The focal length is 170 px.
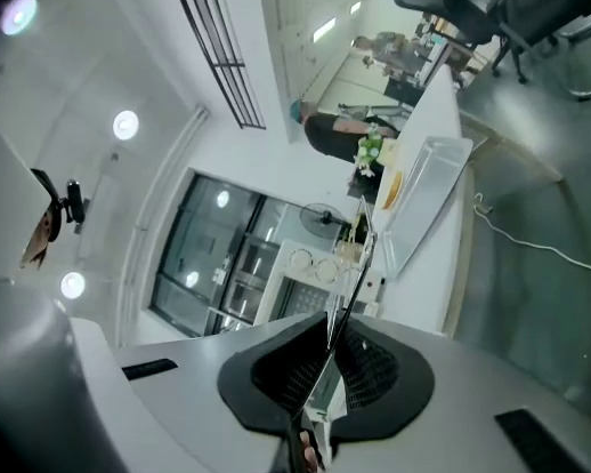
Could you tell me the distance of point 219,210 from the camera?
375.2 centimetres

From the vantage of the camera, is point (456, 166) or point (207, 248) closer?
point (456, 166)

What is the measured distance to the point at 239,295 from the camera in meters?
3.353

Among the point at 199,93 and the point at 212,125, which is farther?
the point at 212,125

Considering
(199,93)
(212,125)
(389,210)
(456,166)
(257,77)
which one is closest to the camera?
(456,166)

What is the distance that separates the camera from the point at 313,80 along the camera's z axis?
339.3 cm

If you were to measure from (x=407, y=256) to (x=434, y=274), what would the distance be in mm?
100

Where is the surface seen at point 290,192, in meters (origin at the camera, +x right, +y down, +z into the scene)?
(-0.111, -0.832, 3.251)

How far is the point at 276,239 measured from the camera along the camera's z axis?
3.428 m

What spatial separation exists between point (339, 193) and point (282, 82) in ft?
6.978

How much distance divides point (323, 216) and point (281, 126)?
75.64 inches

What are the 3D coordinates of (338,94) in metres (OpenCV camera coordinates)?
(0.935, -3.664, 3.562)

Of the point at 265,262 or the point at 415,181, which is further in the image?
the point at 265,262

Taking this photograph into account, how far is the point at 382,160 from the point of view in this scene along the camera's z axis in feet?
2.140

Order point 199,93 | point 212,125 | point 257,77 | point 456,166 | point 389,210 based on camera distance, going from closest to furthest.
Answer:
point 456,166
point 389,210
point 257,77
point 199,93
point 212,125

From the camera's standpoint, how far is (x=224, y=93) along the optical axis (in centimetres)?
265.0

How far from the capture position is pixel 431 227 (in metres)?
0.248

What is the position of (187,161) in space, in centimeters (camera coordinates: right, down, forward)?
(-258.3, -169.2, 368.5)

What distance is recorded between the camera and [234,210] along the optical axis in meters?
3.688

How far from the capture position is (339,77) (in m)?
3.618

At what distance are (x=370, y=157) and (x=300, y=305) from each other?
65.0 cm

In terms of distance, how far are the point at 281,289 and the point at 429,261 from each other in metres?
0.319

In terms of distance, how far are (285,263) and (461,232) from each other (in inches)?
13.52
